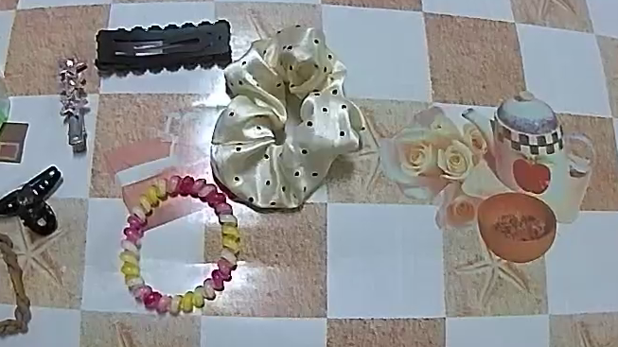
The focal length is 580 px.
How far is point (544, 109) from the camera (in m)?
0.329
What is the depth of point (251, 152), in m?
0.303
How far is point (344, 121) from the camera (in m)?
0.290
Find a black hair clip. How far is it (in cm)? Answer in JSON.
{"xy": [28, 201], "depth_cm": 30.3}
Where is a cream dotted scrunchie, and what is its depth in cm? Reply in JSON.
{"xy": [291, 121], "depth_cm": 31.6}
